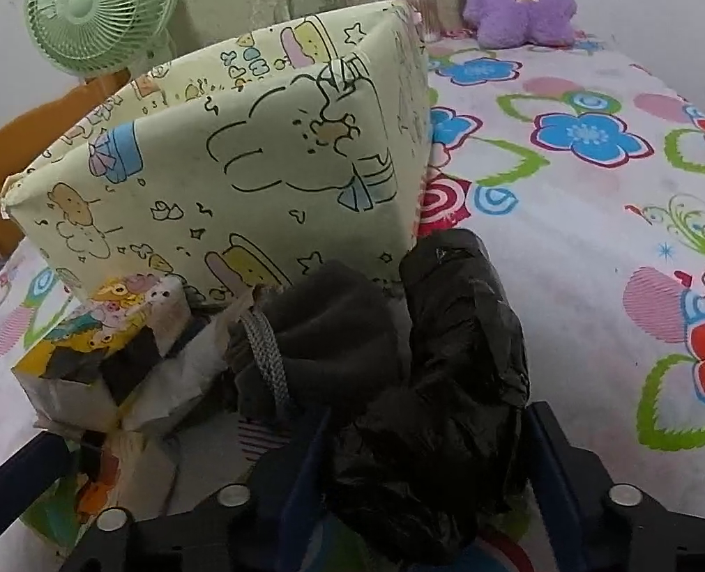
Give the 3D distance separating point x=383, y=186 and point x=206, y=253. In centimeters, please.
roughly 7.9 centimeters
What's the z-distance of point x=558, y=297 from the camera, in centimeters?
roughly 15.3 centimeters
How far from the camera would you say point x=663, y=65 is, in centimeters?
roughly 49.8 centimeters
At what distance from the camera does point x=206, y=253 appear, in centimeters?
roughly 16.9 centimeters
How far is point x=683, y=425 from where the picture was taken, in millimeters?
roughly 101 millimeters
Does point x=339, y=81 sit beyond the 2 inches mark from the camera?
yes
